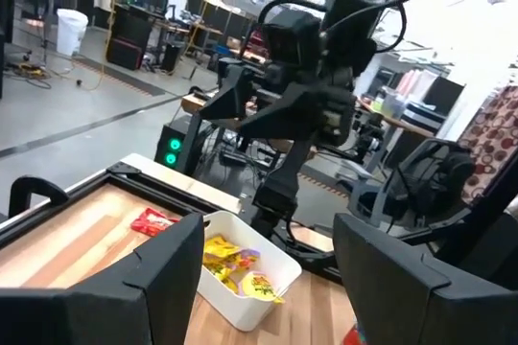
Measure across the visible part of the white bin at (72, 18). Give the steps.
Real span ≈ 36.9 cm
Opposite edges: (58, 32), (84, 32)
Apparent span = 84 − 58 = 26 px
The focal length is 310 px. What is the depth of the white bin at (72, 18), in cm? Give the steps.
Depth = focal length × real span / apparent span = 310 × 36.9 / 26 = 440.0 cm
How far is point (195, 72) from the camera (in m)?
6.03
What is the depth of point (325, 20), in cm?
34.7
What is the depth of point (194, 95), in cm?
179.6
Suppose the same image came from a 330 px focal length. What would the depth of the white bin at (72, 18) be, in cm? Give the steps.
Depth = focal length × real span / apparent span = 330 × 36.9 / 26 = 468.3 cm
